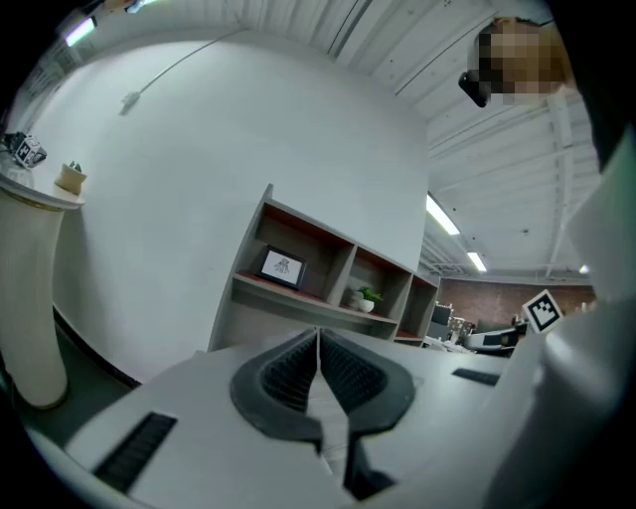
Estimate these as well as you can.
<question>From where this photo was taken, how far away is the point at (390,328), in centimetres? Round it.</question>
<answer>56 cm.</answer>
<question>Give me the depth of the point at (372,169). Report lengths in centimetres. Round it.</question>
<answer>70 cm.</answer>
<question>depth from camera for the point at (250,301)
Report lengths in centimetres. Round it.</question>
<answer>48 cm.</answer>
